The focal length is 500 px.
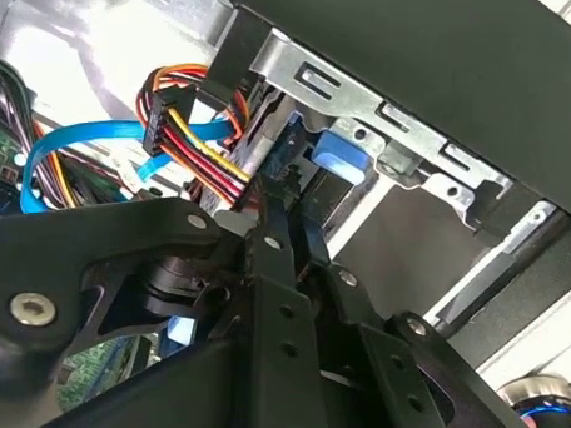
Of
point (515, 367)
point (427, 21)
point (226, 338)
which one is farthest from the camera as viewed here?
point (515, 367)

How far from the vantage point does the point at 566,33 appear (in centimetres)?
12.4

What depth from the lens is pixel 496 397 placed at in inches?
4.26

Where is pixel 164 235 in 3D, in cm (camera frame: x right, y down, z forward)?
(-2.6, 0.5, 10.3)

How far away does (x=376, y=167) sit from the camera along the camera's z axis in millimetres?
158

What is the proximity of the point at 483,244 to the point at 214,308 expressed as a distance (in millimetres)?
91

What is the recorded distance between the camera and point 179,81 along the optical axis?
0.545 feet

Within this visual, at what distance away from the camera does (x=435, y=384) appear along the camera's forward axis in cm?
10.9

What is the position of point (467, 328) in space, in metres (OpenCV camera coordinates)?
(0.060, 0.038, 0.168)

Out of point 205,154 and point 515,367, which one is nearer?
point 205,154

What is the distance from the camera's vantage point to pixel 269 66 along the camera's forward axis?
12.9cm

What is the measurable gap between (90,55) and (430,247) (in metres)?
0.219

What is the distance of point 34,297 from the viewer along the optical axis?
7.1 cm

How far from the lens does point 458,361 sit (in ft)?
0.383

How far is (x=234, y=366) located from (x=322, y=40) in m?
0.080

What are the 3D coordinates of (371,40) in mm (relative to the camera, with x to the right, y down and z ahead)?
(20, -41, 123)

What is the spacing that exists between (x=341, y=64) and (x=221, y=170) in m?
0.053

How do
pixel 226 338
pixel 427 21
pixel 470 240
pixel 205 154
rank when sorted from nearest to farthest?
pixel 226 338 < pixel 427 21 < pixel 205 154 < pixel 470 240

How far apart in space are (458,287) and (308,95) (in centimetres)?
8.4

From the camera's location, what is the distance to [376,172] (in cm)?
16.0

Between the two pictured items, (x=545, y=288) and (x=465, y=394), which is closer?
(x=465, y=394)

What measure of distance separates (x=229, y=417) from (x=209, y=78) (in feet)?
0.288

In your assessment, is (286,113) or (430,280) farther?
(430,280)
